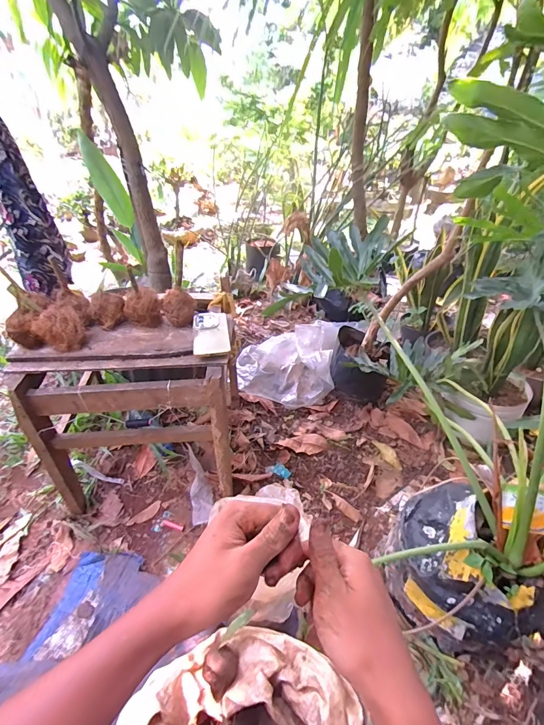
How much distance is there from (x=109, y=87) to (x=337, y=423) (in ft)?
4.018

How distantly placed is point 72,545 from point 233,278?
1.539 m

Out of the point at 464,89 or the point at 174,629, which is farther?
the point at 464,89

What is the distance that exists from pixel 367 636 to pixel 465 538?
1.470 ft

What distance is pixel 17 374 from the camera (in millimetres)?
716

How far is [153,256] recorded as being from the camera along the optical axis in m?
1.265

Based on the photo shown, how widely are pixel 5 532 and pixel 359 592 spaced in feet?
3.463

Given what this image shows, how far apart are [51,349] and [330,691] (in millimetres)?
802

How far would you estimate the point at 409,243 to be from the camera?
2589 mm

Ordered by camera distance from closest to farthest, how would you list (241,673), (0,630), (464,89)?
(464,89)
(241,673)
(0,630)

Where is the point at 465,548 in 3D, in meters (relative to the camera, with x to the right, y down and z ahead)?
(0.327, 0.315, 0.597)

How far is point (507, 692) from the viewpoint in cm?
65.3

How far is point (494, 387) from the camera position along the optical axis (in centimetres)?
109.3

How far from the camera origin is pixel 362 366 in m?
1.085

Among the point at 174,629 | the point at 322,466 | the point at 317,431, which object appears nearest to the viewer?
the point at 174,629

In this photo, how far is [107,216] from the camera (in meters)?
2.101

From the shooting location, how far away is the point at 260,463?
1.069 metres

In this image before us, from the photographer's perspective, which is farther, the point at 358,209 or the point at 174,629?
the point at 358,209

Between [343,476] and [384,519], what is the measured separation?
0.537ft

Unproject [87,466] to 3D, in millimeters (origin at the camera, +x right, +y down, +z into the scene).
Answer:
(-537, 307, 1045)

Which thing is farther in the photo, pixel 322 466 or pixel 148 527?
pixel 322 466

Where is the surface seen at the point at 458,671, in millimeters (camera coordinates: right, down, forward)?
(360, 596, 671)

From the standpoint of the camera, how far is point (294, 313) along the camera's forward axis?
1962 mm
